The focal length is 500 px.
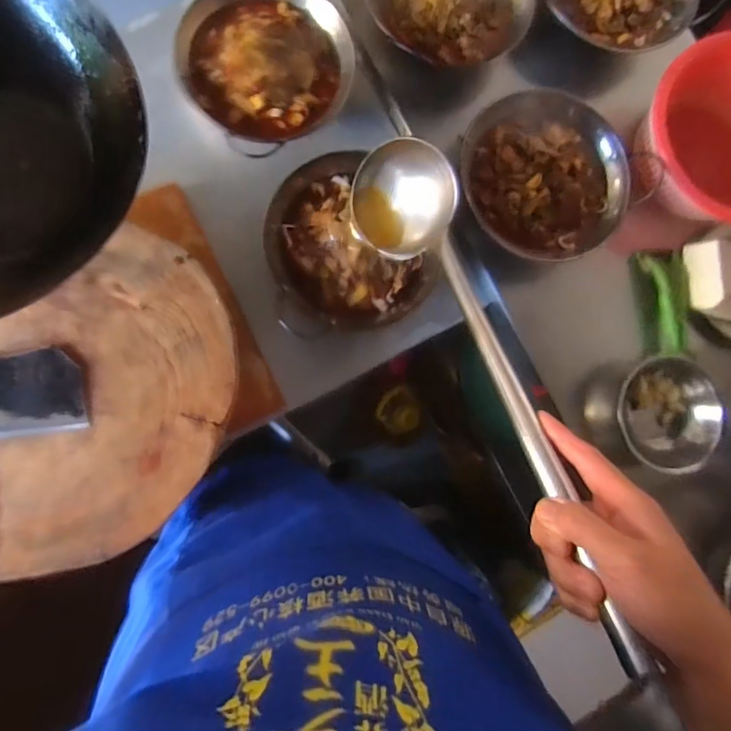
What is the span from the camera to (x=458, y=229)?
67.6 cm

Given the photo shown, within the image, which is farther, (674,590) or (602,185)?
(602,185)

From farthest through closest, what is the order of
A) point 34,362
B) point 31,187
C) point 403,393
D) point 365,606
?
1. point 403,393
2. point 34,362
3. point 31,187
4. point 365,606

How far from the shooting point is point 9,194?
440 mm

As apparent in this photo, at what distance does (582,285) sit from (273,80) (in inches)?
20.06

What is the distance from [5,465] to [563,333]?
2.359 ft

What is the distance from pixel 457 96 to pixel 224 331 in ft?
1.696

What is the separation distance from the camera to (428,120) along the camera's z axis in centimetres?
77.2

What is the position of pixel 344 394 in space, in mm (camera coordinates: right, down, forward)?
(-59, 68, 1272)

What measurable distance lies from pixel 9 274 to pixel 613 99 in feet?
2.864

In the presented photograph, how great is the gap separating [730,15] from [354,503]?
152.7 cm

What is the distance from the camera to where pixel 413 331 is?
704mm

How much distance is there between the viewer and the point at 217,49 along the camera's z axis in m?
0.605

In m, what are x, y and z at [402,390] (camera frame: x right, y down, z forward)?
(0.074, 0.050, 1.097)

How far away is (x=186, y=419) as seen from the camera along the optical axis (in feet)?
1.783

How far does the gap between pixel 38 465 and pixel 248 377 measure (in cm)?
25.1

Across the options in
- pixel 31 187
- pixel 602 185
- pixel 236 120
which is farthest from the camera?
pixel 602 185

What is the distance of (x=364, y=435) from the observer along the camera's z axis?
129.0 cm

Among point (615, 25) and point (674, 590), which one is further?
point (615, 25)

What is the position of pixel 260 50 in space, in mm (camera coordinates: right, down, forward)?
(-127, -380, 559)

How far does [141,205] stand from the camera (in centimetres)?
59.4

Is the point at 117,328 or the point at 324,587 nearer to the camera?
the point at 324,587

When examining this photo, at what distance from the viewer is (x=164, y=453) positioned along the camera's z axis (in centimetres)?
53.7
